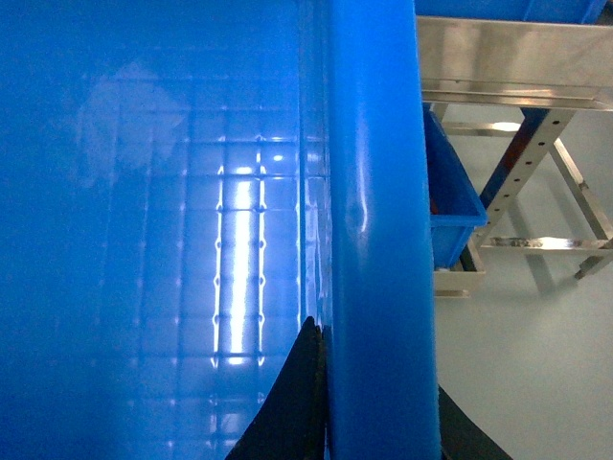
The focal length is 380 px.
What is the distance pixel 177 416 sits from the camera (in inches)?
8.29

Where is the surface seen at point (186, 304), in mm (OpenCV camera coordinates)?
(-71, 37, 212)

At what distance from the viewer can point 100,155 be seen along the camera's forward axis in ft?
0.753

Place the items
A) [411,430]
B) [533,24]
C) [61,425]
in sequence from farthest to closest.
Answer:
[533,24] > [61,425] > [411,430]

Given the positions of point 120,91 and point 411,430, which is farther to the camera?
point 120,91

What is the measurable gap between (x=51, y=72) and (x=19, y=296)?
143 millimetres

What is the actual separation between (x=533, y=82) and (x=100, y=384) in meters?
0.530

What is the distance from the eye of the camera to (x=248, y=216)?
0.736ft

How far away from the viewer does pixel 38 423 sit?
0.205 meters

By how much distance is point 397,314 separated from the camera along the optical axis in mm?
62

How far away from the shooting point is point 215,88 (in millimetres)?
244

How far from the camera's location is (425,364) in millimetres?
62

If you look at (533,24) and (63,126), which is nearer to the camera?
(63,126)

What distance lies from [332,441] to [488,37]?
470 mm

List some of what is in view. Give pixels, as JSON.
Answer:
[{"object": "steel rack", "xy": [517, 53]}]

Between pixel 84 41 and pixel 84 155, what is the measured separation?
0.086 metres

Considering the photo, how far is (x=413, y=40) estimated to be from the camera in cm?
6.9

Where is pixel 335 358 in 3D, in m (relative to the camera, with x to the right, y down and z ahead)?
(0.004, 0.020, 0.065)
